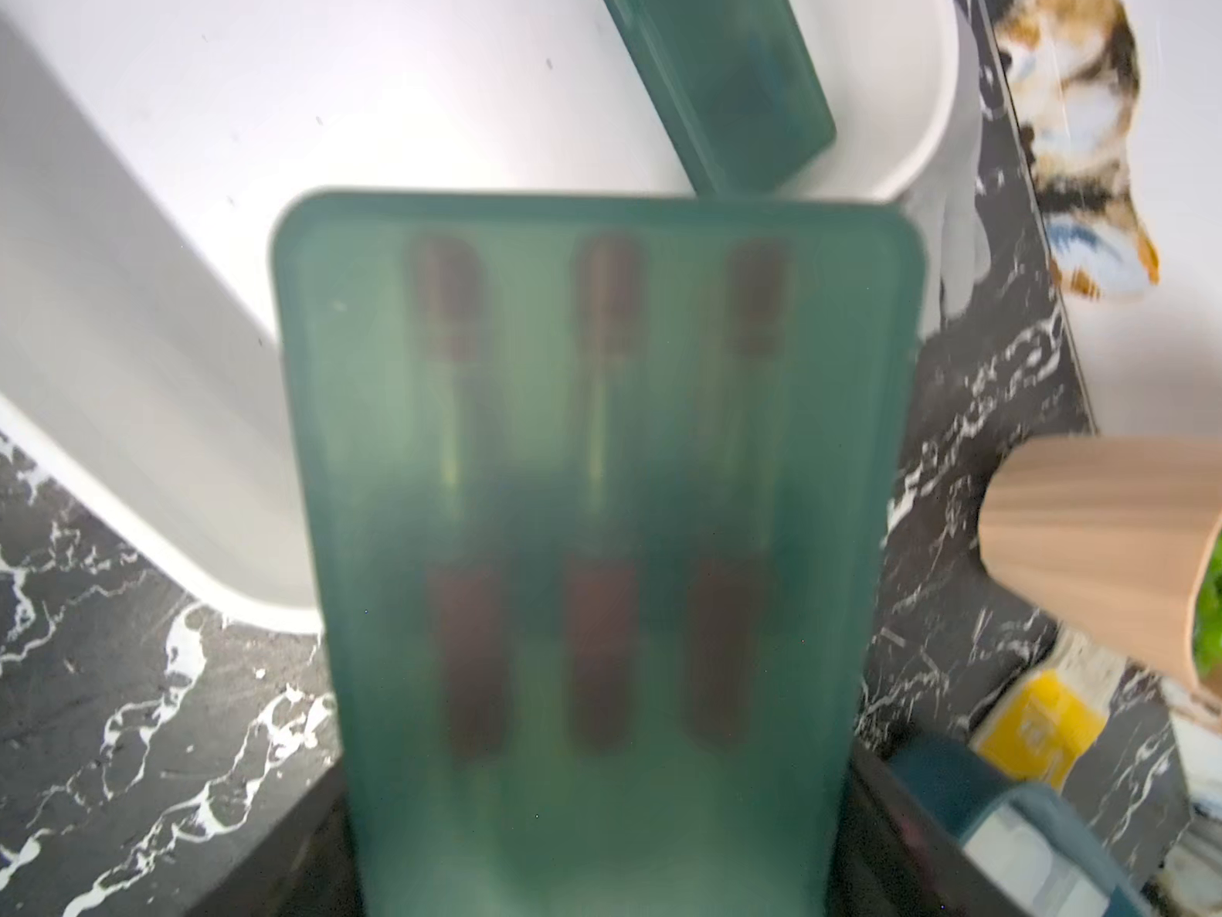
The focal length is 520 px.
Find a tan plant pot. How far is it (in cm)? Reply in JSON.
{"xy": [1101, 513], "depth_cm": 29.0}
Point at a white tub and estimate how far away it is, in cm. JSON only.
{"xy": [107, 130], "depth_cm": 18.8}
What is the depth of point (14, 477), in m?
0.198
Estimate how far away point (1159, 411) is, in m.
0.390
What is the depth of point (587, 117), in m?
0.239
